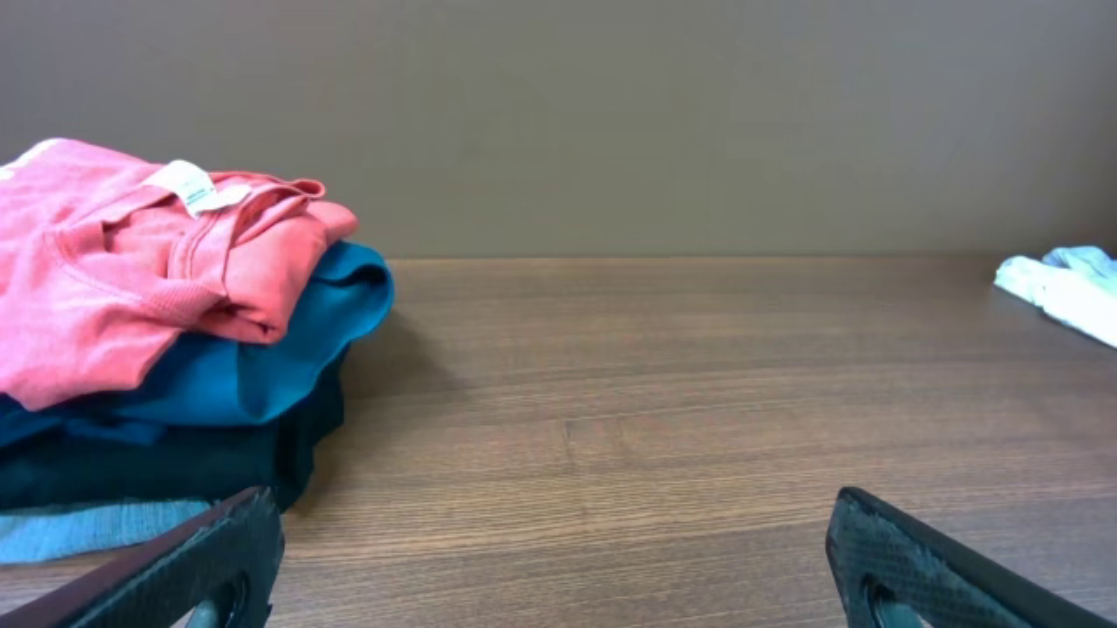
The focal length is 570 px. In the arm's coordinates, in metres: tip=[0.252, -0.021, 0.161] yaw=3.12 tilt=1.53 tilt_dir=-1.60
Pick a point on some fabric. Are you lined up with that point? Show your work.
Fabric: at (60, 470)
Going straight down, the gripper lands: below the image
Gap right in the image ≈ -0.215 m
Gap up in the image ≈ 0.119 m
Image right, in the arm's axes = (cos(yaw), sin(yaw)) = (cos(3.12), sin(3.12)) = (-1.000, 0.022)
Image up, in the arm's axes = (-sin(yaw), cos(yaw)) = (-0.022, -1.000)
Move = gap right × image right + gap up × image up = -0.215 × (-1.000, 0.022) + 0.119 × (-0.022, -1.000) = (0.212, -0.124) m
New position = tip + move = (0.252, -0.021) + (0.212, -0.124) = (0.464, -0.145) m
Distance to move = √(0.212² + (-0.124)²) = 0.246 m
Lined up (within 0.02 m)? 0.246 ≥ 0.02, so no
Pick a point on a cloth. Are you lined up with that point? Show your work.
Cloth: at (47, 532)
Going straight down, the gripper lands: below the image
Gap right in the image ≈ -0.235 m
Gap up in the image ≈ 0.120 m
Image right, in the arm's axes = (cos(yaw), sin(yaw)) = (cos(3.12), sin(3.12)) = (-1.000, 0.022)
Image up, in the arm's axes = (-sin(yaw), cos(yaw)) = (-0.022, -1.000)
Move = gap right × image right + gap up × image up = -0.235 × (-1.000, 0.022) + 0.120 × (-0.022, -1.000) = (0.232, -0.125) m
New position = tip + move = (0.252, -0.021) + (0.232, -0.125) = (0.484, -0.146) m
Distance to move = √(0.232² + (-0.125)²) = 0.264 m
Lined up (within 0.02 m)? 0.264 ≥ 0.02, so no
